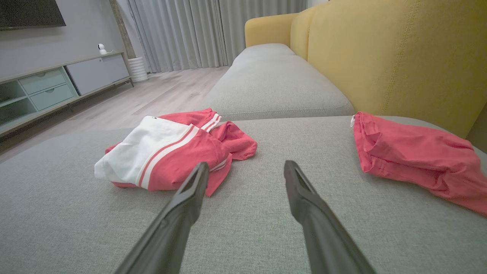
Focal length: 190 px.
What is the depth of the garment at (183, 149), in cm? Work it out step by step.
Real size ≈ 18.6 cm
Opposite edges: (118, 143), (250, 156)
Size in the image = sqrt((250 - 118)^2 + (156 - 143)^2) = 133 px
Distance from the camera = focal length * real size / size in the image = 190 * 18.6 / 133 = 26.6 cm
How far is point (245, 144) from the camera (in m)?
0.303
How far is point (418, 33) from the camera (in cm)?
41.3
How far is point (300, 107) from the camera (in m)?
0.585
